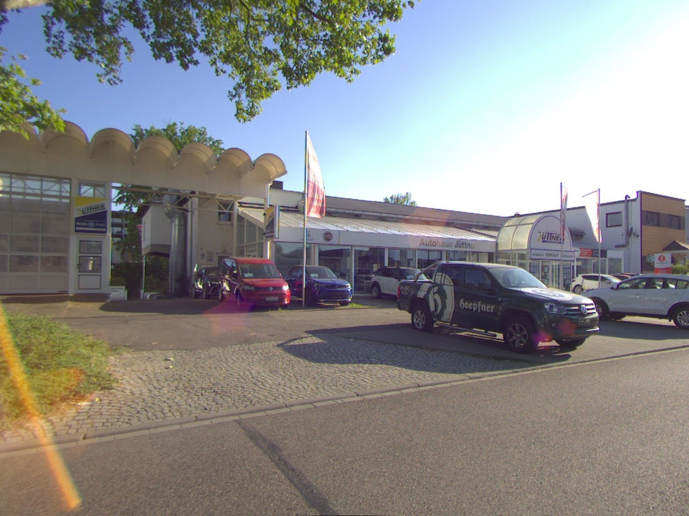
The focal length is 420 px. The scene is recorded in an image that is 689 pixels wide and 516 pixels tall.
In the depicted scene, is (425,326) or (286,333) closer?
(286,333)

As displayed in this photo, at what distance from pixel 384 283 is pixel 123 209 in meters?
48.6

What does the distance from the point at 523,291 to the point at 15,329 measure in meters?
8.55

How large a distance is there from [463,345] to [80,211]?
14864 mm

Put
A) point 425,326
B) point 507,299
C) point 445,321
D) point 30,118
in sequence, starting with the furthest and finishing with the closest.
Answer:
point 425,326 → point 445,321 → point 507,299 → point 30,118

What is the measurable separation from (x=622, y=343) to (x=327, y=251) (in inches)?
984

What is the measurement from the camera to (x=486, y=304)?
924cm

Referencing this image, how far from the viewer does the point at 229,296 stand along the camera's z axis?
1779 centimetres

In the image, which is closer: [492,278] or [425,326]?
[492,278]

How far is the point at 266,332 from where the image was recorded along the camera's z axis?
9.68 meters

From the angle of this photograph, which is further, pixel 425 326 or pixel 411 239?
pixel 411 239

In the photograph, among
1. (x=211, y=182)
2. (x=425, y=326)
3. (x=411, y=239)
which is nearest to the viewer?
(x=425, y=326)

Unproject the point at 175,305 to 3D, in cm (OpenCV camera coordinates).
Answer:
(-576, 155, 1451)

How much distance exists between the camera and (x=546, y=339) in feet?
32.3

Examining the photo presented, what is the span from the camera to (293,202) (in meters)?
28.1

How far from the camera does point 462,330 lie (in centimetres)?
1106

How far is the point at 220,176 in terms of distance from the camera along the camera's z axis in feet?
61.9

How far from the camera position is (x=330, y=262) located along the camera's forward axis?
28975 millimetres

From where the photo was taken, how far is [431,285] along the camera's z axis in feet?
35.6

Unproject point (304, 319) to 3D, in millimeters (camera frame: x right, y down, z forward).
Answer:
(-1125, 1642, 11761)

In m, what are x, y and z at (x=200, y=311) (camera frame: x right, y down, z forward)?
(-4.34, 1.56, 12.79)

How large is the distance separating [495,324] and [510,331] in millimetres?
428

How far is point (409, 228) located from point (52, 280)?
59.4 feet
